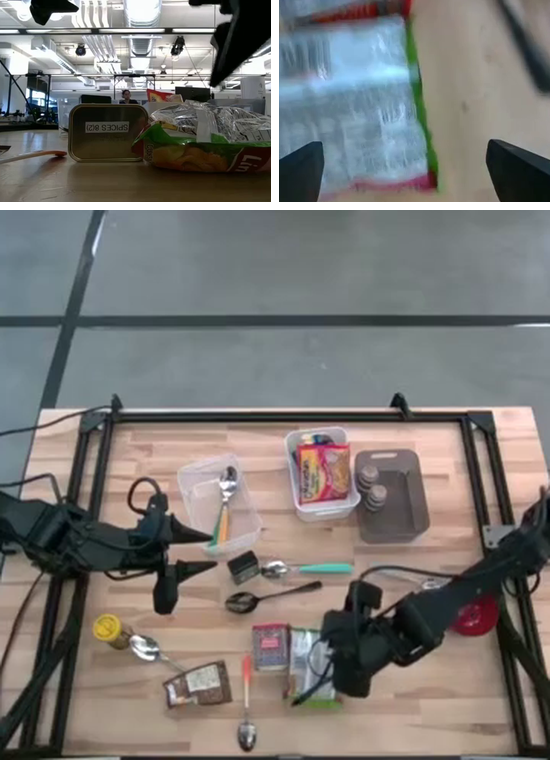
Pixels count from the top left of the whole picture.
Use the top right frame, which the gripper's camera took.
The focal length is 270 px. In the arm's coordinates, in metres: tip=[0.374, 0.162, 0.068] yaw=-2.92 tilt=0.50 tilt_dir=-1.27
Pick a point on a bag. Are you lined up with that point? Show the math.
Bag: pixel (317, 111)
Where the gripper would land: (408, 153)
Error right in the image ≈ -0.047 m
Error up in the image ≈ 0.022 m
Image right, in the arm's axes = (cos(yaw), sin(yaw)) = (cos(-2.92), sin(-2.92)) = (-0.976, -0.220)
Image up, in the arm's axes = (-sin(yaw), cos(yaw)) = (0.220, -0.976)
Move = error right × image right + error up × image up = -0.047 × (-0.976, -0.220) + 0.022 × (0.220, -0.976) = (0.051, -0.011) m
Goal = tip + move = (0.374, 0.162) + (0.051, -0.011) = (0.425, 0.151) m
Distance to move = √(0.051² + (-0.011)²) = 0.052 m
Lined up (within 0.02 m)? 0.052 ≥ 0.02, so no
